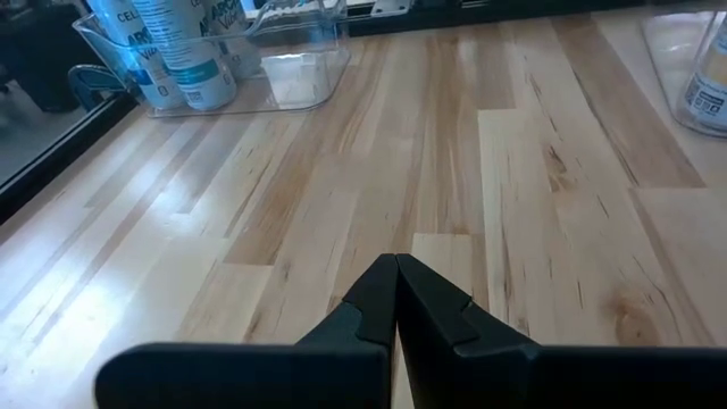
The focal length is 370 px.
- Point [423, 125] is how far from the camera?
- ~12.6 inches.
- does point [260, 282] sit closer to the lens than point [334, 209] does
- Yes.
- What is the distance between the camera and point [524, 244]?
- ~8.5 inches.
- Along the viewing direction, how far away is point [607, 351]?
- ~1.4 inches.
- Which object, point [362, 351] or point [33, 343], has more distance to the camera?
- Point [33, 343].
- how far away is point [260, 282] from point [334, 209]
- ~2.8 inches.
- Point [362, 351] is how far from point [423, 125]?
- ~11.9 inches.
- Quick check: how far is point [33, 343] from point [524, 244]?
- ~12.0 inches.
